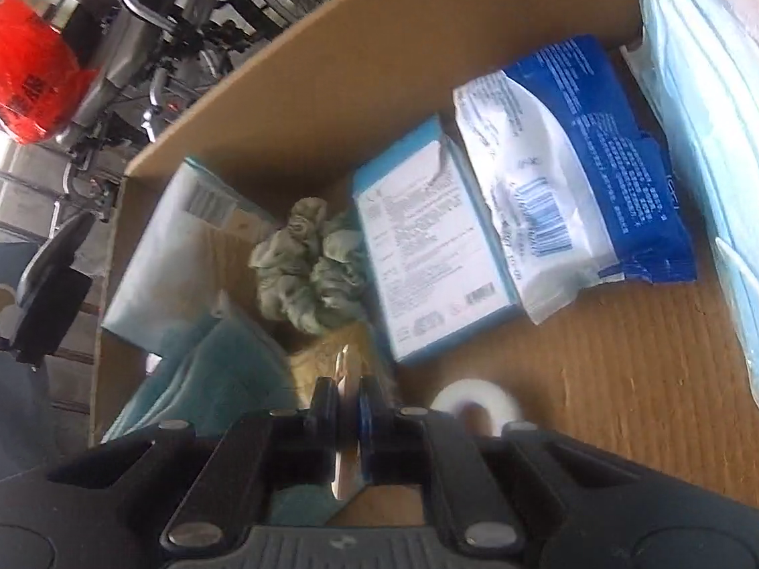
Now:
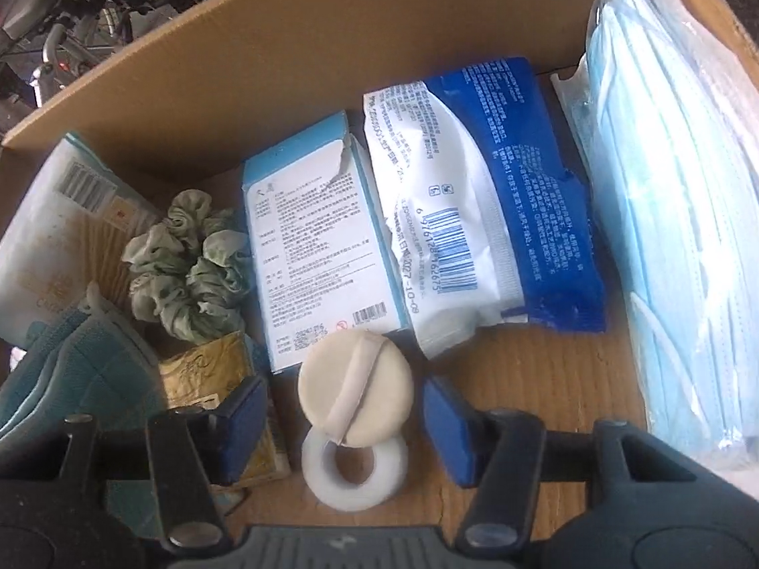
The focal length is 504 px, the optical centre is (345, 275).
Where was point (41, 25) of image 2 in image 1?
[143, 71]
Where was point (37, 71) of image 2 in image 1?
[146, 113]
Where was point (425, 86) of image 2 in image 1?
[505, 74]
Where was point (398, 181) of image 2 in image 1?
[491, 161]
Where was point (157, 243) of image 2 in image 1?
[279, 247]
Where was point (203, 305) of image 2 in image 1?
[327, 300]
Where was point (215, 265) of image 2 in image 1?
[335, 262]
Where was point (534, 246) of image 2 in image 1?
[619, 203]
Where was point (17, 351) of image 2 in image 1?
[153, 357]
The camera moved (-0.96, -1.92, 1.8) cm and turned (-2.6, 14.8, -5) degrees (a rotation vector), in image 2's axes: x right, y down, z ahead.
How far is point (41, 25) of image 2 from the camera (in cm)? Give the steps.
In image 1: (143, 71)
Lens distortion: too large to triangulate
Depth ≈ 59.8 cm
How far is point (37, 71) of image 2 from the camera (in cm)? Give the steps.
In image 1: (146, 113)
Lens distortion: too large to triangulate
Depth ≈ 56.7 cm
